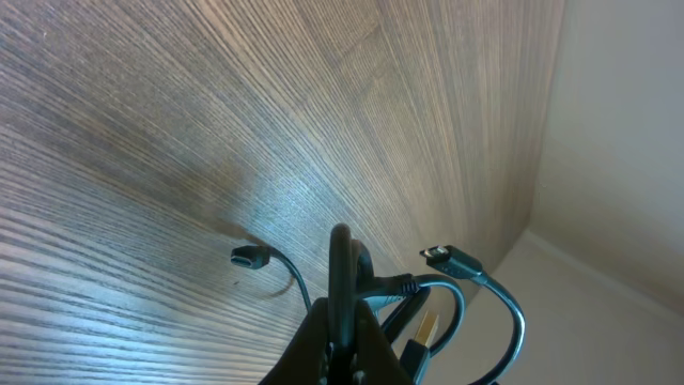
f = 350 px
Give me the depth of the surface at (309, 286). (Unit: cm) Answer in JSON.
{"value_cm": 35.4}

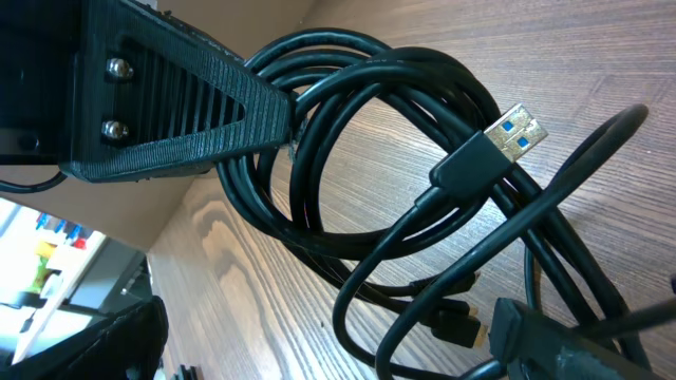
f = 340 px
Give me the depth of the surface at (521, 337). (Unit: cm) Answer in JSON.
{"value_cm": 8.3}

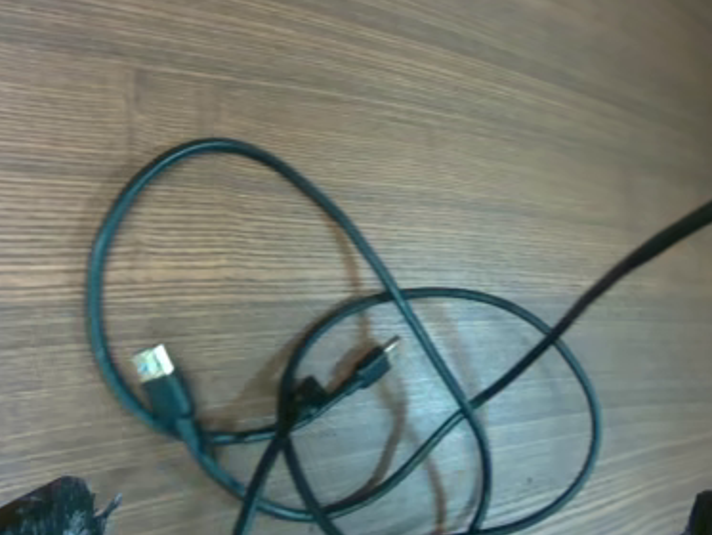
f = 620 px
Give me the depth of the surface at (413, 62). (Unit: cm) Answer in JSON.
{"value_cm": 36.9}

